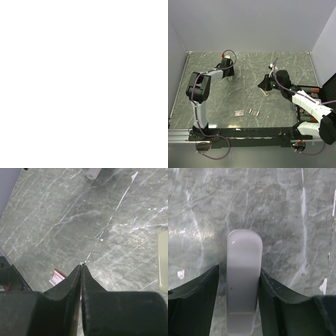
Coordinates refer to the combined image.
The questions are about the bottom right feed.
From the end effector fingertips to the stapler at (243, 273) it is 4 cm.
